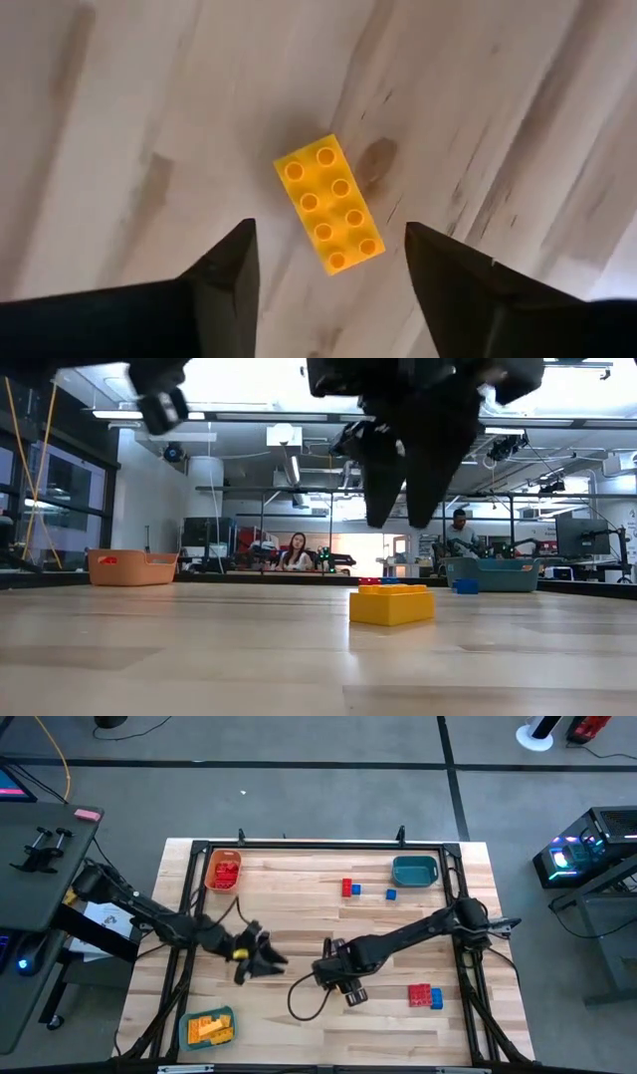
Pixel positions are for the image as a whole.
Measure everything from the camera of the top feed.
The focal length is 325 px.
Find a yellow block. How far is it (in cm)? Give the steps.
Location: (330, 202)
Edges: (302, 147), (355, 264)
Apparent size = √((355 - 302)² + (264 - 147)²) = 128 px
Actual size ≈ 6.3 cm
Distance from the camera = focal length · actual size / apparent size = 325 · 6.3 / 128 = 16.0 cm
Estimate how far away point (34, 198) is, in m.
0.166
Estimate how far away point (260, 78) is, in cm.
16.3
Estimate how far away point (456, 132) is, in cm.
17.3
